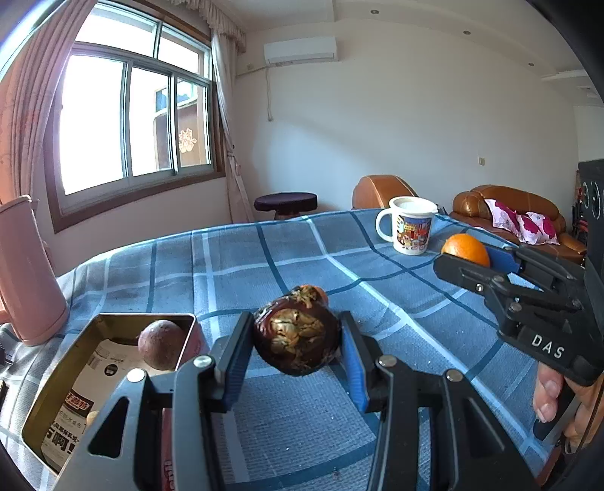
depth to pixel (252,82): 2.01 metres.
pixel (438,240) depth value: 0.42 metres.
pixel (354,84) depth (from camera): 1.87 metres.
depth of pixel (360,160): 2.22 metres.
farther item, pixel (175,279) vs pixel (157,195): Pixel (157,195).
